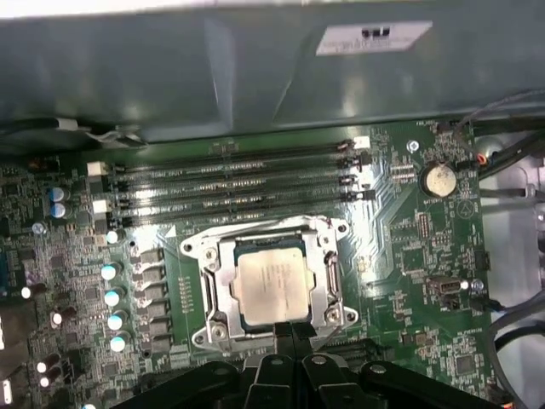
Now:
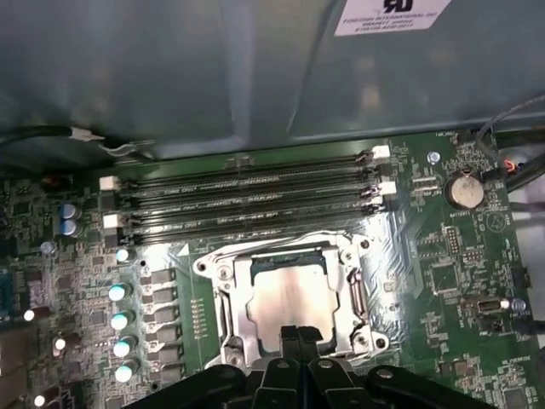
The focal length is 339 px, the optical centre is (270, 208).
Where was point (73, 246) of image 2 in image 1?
[64, 227]
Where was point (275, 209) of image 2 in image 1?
[259, 194]
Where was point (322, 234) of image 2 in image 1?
[302, 219]
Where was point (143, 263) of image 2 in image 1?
[132, 244]
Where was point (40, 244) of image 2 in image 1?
[31, 225]
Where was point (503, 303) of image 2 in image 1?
[463, 284]
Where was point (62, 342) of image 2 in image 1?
[59, 316]
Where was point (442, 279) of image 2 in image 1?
[411, 260]
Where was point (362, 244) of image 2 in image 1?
[339, 228]
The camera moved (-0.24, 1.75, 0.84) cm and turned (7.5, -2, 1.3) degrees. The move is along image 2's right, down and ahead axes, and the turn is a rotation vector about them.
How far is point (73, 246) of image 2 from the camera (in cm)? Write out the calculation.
Match in image 1: (64, 227)
Lens distortion: small
Without the rotation = (64, 227) rotated by (-7.5, 2, -1.3) degrees = (78, 276)
Disparity in y = 276 - 246 = 30 px
Pixels from centre = 276 - 208 = 68 px
Depth = (focal length * move down - pixels from centre * move ahead) / disparity = (339 * 1.75 - 68 * 0.84) / 30 = (593.25 - 57.12) / 30 = 536.13 / 30 = 17.9 cm
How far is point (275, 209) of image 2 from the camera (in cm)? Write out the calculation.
Match in image 1: (259, 194)
Lens distortion: small
Without the rotation = (259, 194) rotated by (-7.5, 2, -1.3) degrees = (271, 239)
Disparity in y = 239 - 209 = 30 px
Pixels from centre = 239 - 208 = 31 px
Depth = (focal length * move down - pixels from centre * move ahead) / disparity = (339 * 1.75 - 31 * 0.84) / 30 = (593.25 - 26.04) / 30 = 567.21 / 30 = 18.9 cm
